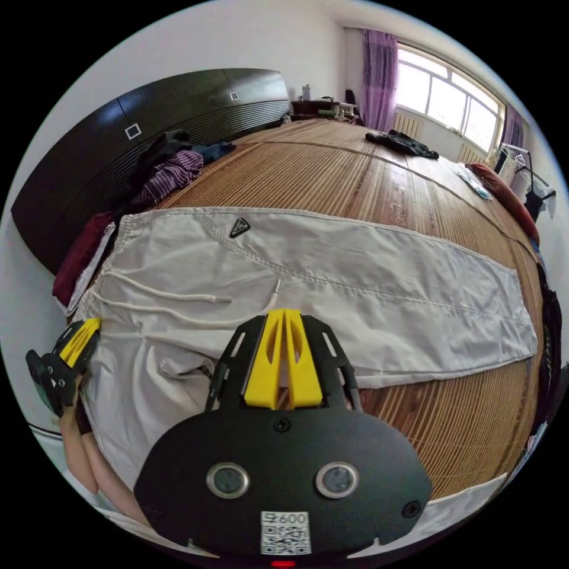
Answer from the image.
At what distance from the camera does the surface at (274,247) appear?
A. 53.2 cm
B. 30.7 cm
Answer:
B
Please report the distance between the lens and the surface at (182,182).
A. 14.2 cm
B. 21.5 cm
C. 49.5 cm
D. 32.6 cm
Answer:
C
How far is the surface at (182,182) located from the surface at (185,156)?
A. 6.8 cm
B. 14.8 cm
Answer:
B
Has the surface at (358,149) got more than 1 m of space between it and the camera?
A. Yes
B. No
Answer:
B
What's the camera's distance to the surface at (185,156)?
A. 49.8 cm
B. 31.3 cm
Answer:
A
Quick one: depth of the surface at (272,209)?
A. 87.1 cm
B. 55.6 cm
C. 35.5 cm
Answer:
C
